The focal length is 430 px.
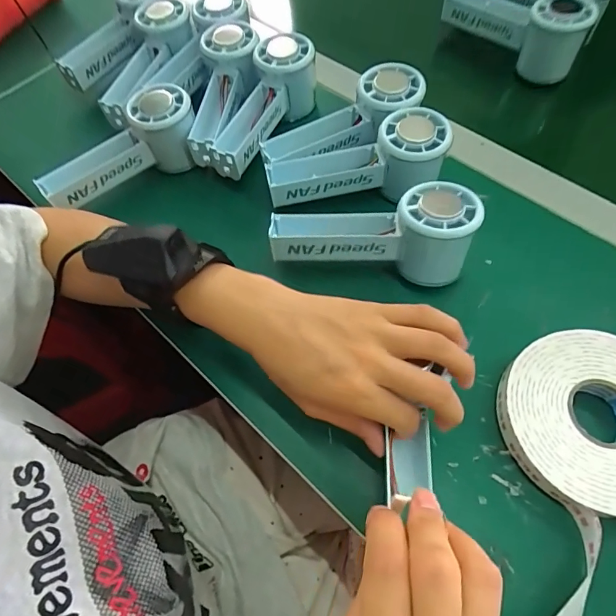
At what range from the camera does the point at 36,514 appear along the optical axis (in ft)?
0.727

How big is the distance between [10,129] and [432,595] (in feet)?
2.087

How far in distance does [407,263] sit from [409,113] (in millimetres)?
128

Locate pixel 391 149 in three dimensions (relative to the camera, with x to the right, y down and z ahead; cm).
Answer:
(6.6, -12.5, 33.4)

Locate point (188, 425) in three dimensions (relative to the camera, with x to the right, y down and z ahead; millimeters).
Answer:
(-123, 121, 438)

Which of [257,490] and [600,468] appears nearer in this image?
[600,468]

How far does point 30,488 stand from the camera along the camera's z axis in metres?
0.224

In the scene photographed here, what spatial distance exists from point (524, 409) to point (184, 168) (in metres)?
0.353

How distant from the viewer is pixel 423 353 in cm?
23.3

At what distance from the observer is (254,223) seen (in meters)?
0.394

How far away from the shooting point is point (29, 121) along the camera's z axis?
510 mm

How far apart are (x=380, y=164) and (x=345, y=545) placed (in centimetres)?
40.0

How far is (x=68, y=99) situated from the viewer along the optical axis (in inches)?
18.77

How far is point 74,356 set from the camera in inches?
33.45

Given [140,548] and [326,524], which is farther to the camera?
[326,524]

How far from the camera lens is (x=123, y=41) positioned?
470 millimetres

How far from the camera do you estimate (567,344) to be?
0.945 feet

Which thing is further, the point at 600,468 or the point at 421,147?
the point at 421,147

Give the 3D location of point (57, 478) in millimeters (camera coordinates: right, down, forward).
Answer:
(-139, 94, 236)

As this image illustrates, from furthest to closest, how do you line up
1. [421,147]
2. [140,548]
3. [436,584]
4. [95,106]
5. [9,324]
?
[95,106]
[421,147]
[9,324]
[140,548]
[436,584]

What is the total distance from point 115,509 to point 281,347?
0.140m

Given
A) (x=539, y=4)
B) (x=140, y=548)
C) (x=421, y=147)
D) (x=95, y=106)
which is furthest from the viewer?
(x=95, y=106)

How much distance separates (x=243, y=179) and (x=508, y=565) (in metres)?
0.353
